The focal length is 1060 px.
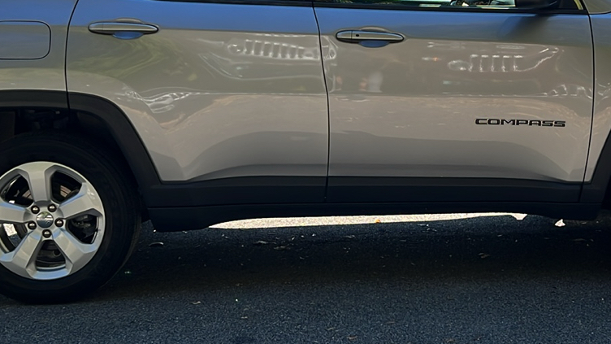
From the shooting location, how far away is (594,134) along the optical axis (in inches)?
186

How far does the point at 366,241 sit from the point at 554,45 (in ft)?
5.84

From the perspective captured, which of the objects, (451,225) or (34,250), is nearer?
(34,250)

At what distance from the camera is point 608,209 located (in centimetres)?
499

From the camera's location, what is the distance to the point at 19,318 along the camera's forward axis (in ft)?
15.9

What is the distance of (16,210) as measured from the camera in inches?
192

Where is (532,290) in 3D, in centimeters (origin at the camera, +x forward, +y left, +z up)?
(492, -106, -55)

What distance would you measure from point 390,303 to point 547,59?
4.28 ft

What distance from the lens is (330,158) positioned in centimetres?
479

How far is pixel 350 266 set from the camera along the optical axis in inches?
215

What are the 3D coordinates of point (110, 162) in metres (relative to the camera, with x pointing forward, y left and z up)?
(4.89, 0.88, 0.05)

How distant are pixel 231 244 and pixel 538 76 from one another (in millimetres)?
2165

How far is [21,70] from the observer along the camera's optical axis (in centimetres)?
480

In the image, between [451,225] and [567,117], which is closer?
[567,117]

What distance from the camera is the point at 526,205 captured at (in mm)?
4853

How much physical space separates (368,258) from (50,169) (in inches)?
67.4

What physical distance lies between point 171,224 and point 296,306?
2.25 feet

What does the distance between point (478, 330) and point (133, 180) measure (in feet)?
5.69

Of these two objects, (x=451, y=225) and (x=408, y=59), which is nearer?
(x=408, y=59)

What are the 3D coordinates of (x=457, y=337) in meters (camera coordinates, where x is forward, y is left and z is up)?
(4.36, -0.63, -0.68)

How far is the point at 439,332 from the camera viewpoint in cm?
442
